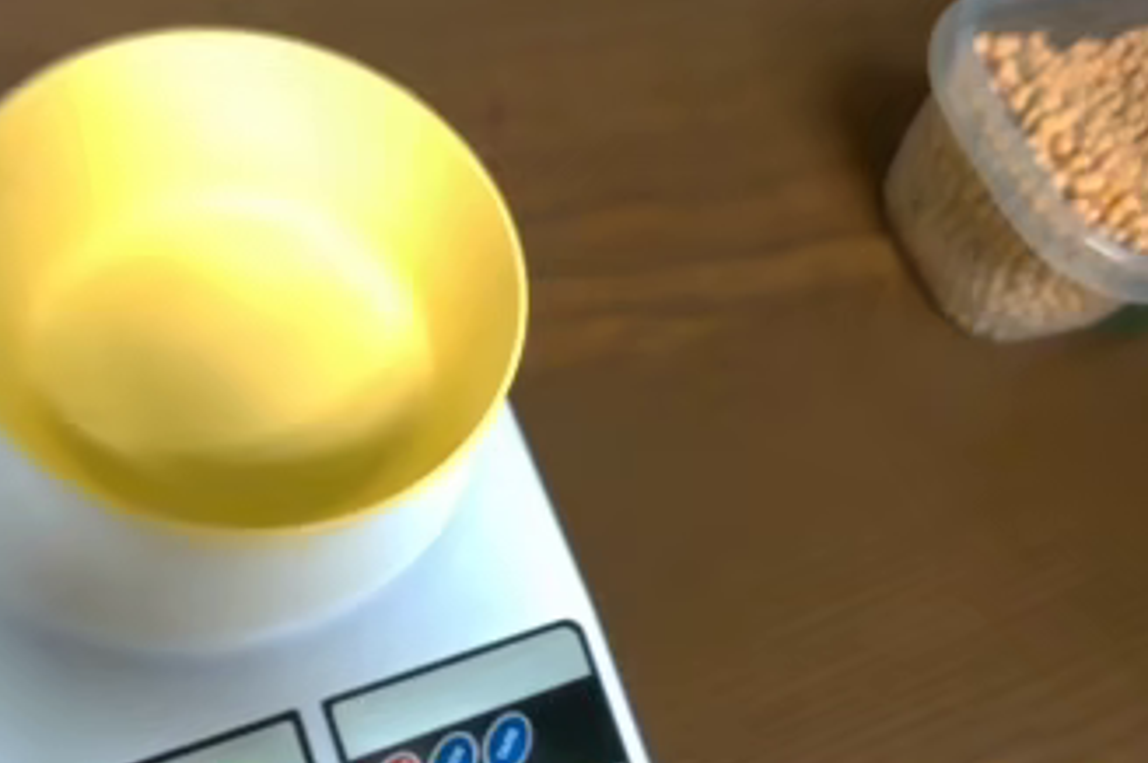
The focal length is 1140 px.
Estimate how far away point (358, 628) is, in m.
0.272
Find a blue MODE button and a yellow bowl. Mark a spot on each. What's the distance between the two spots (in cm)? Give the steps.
Blue MODE button: at (512, 733), depth ~ 27.6 cm
Yellow bowl: at (225, 267), depth ~ 27.3 cm
Offset across the image ~ 13.2 cm
Depth offset = 27.6 - 27.3 = 0.3 cm
Distance = sqrt(offset across the image**2 + depth offset**2) = sqrt(13.2**2 + 0.3**2) = 13.2 cm
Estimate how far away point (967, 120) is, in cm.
33.4
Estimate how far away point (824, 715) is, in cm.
32.3
